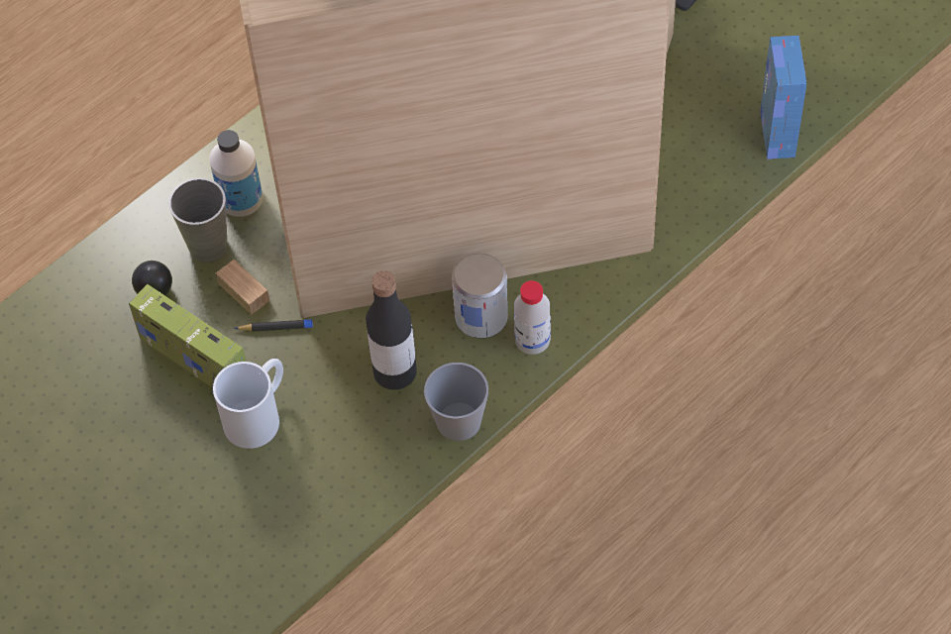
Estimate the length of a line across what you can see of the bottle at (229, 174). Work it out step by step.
True size ≈ 6.3 cm
Edge pixels: (213, 178), (256, 168)
Size in pixels = sqrt((256 - 213)^2 + (178 - 168)^2) = 44 px
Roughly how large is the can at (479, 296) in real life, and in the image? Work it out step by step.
True size ≈ 12.1 cm
Edge pixels: (478, 253), (481, 337)
Size in pixels = sqrt((481 - 478)^2 + (337 - 253)^2) = 84 px
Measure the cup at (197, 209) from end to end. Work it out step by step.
True size ≈ 12.0 cm
Edge pixels: (196, 178), (199, 261)
Size in pixels = sqrt((199 - 196)^2 + (261 - 178)^2) = 83 px
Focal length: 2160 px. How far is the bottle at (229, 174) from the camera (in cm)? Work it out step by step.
Depth = focal length * true size / size in pixels = 2160 * 6.3 / 44 = 309.3 cm
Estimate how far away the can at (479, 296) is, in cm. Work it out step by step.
Depth = focal length * true size / size in pixels = 2160 * 12.1 / 84 = 311.1 cm
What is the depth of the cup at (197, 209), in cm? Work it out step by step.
Depth = focal length * true size / size in pixels = 2160 * 12.0 / 83 = 312.3 cm
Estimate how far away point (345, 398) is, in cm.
295.3
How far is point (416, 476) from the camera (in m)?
2.886
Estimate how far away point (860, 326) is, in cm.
398.6
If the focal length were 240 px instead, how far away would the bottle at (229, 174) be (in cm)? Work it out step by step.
Depth = focal length * true size / size in pixels = 240 * 6.3 / 44 = 34.4 cm
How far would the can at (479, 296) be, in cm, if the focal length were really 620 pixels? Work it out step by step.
Depth = focal length * true size / size in pixels = 620 * 12.1 / 84 = 89.3 cm
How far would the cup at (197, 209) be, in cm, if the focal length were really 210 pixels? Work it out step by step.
Depth = focal length * true size / size in pixels = 210 * 12.0 / 83 = 30.4 cm
